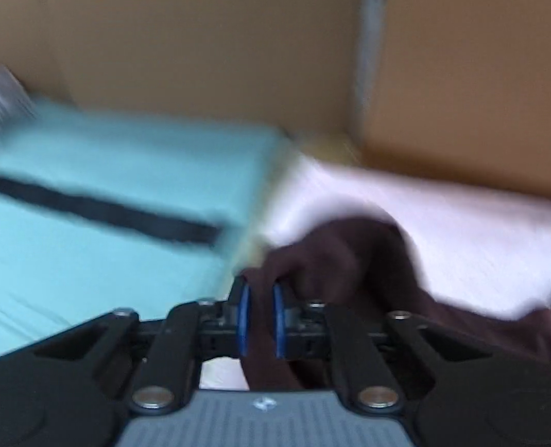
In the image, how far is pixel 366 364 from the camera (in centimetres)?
7.5

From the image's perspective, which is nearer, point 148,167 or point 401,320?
point 401,320

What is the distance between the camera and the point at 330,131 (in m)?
0.34

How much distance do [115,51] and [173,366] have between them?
0.38 metres

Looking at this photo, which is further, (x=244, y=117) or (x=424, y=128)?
(x=244, y=117)

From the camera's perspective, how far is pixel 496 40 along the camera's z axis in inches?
8.08

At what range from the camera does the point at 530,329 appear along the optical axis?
0.18 m

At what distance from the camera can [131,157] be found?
325 mm

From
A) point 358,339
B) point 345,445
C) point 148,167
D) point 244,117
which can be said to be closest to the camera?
point 345,445

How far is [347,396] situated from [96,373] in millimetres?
49

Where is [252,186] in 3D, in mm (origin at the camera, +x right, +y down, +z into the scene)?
(-17, -28, 292)

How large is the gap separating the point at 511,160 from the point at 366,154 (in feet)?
0.42

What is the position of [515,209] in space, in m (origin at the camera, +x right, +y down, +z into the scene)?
(0.197, -0.008, 0.270)

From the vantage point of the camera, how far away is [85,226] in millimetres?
266

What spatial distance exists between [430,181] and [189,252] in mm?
197

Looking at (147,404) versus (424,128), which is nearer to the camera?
(147,404)

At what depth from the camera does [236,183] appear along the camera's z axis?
296 millimetres

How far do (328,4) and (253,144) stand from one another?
0.14m

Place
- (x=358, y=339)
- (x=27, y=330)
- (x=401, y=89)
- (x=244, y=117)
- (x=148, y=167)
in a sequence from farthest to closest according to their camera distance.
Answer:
(x=244, y=117) → (x=148, y=167) → (x=401, y=89) → (x=27, y=330) → (x=358, y=339)

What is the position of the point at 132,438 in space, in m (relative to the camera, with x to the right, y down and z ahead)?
(-0.023, 0.035, 0.052)

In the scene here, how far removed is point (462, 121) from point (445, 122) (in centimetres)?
1.4

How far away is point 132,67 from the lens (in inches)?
14.16

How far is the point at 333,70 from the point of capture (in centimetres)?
30.1
